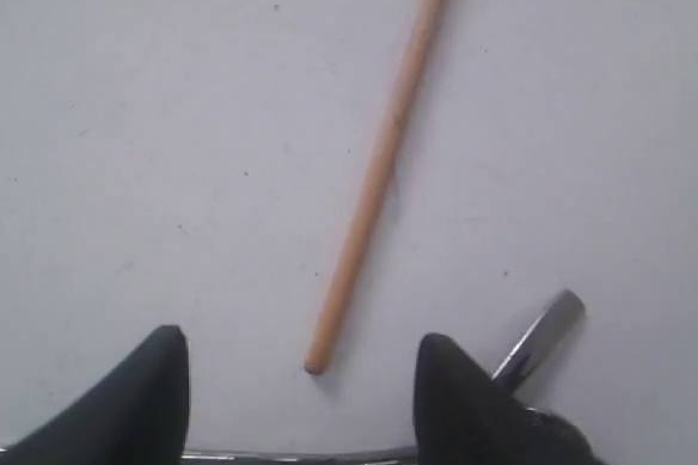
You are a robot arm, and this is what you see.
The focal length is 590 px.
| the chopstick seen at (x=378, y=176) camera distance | 188 millimeters. |
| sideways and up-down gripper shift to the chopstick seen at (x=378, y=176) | 22 millimeters to the right, then 27 millimeters up. |
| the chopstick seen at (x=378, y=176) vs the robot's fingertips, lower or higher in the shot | Higher. |
